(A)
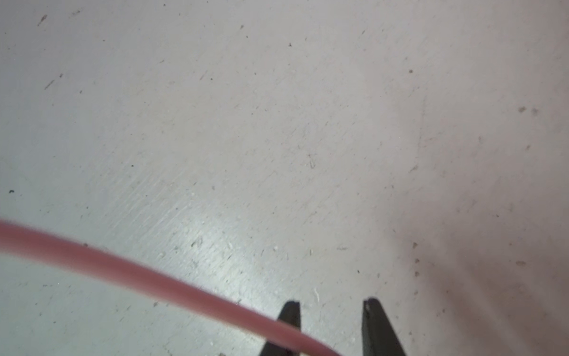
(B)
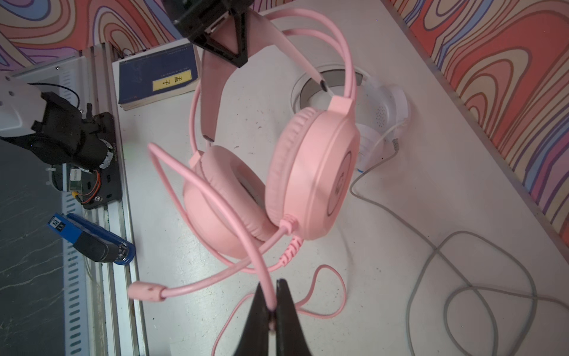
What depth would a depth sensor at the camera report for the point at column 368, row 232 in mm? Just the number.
361
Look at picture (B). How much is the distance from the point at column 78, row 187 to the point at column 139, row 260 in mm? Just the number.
191
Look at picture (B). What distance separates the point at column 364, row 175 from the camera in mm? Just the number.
391
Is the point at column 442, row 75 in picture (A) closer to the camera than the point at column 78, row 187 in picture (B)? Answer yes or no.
yes
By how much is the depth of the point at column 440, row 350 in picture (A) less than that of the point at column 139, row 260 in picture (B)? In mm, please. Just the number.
231
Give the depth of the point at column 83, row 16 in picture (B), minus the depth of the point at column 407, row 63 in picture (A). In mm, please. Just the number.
317
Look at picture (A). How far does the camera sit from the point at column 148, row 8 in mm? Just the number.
226
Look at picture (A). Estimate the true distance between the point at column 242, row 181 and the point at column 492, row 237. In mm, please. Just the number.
126
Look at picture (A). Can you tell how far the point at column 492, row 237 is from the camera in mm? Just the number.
131
